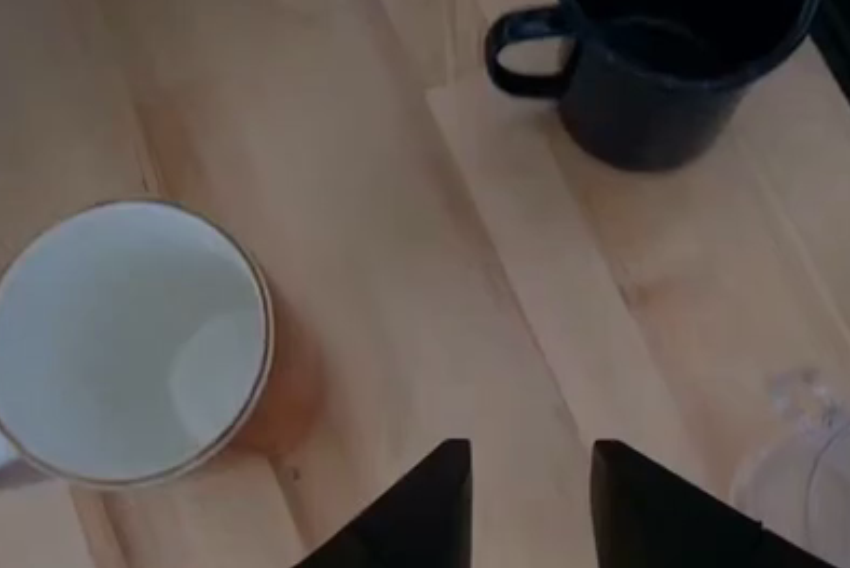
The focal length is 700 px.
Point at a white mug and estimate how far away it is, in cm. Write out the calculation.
Location: (126, 331)
Edges: (105, 204), (113, 487)
Size in the image = sqrt((113 - 105)^2 + (487 - 204)^2) = 283 px
Physical size ≈ 9.0 cm
Depth = focal length * physical size / size in the image = 700 * 9.0 / 283 = 22.3 cm
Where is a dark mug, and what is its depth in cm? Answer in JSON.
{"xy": [678, 29], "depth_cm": 35.5}
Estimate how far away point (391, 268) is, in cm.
34.1
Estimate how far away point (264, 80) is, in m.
0.360
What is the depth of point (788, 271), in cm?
33.8
